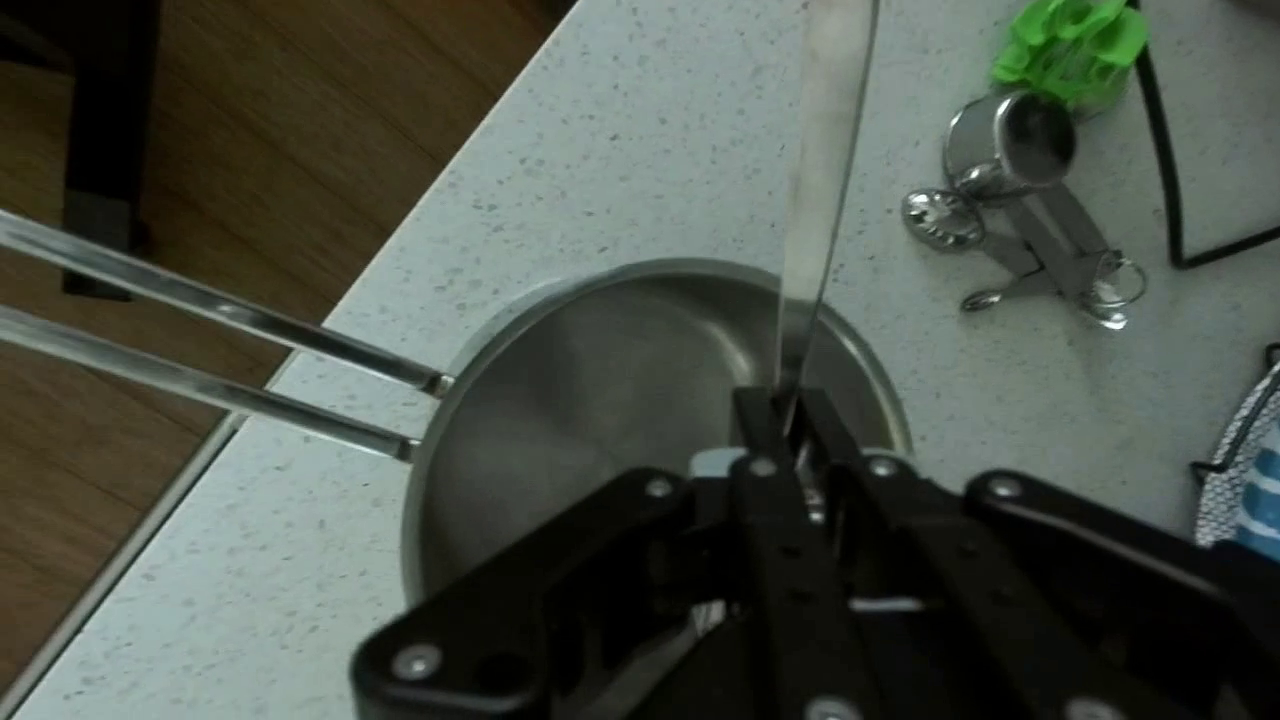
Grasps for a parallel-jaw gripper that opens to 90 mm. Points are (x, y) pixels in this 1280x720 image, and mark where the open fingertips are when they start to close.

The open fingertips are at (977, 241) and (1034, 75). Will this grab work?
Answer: No

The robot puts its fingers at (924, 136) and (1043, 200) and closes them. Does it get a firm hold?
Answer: Yes

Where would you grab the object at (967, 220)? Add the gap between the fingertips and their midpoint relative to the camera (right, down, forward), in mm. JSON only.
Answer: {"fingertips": [[1001, 252], [1077, 195]], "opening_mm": 57, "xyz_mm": [209, -74, 388]}

